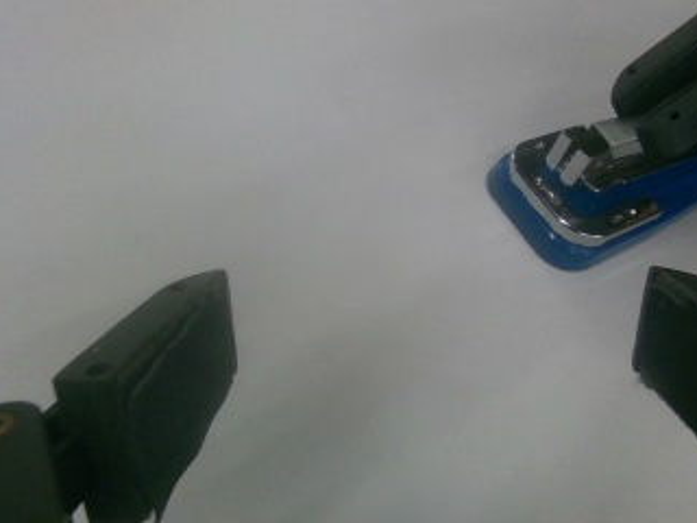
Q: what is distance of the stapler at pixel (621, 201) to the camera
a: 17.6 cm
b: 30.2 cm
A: a: 17.6 cm
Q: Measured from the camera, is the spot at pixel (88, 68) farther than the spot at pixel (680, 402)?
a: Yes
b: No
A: a: Yes
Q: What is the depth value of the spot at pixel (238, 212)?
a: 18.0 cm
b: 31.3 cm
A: a: 18.0 cm
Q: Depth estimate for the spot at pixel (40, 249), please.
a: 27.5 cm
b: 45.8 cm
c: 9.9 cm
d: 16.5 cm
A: d: 16.5 cm
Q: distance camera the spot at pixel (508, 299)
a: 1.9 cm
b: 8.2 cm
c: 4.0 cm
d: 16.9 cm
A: d: 16.9 cm
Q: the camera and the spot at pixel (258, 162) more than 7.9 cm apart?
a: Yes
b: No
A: a: Yes
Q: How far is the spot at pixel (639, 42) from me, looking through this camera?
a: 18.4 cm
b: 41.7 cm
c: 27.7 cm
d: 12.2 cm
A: c: 27.7 cm
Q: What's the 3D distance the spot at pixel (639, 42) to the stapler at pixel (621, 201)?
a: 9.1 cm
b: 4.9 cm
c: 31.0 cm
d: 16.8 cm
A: d: 16.8 cm
